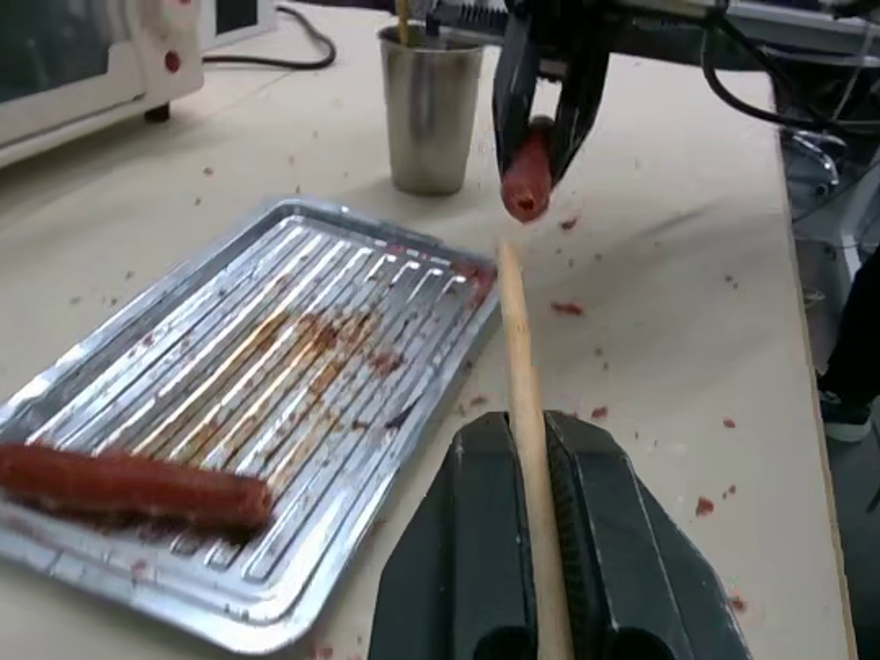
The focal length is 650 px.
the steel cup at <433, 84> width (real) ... 5.1 centimeters.
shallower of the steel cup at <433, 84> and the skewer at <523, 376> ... The skewer.
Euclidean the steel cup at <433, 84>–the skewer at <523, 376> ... 30.6 centimeters.
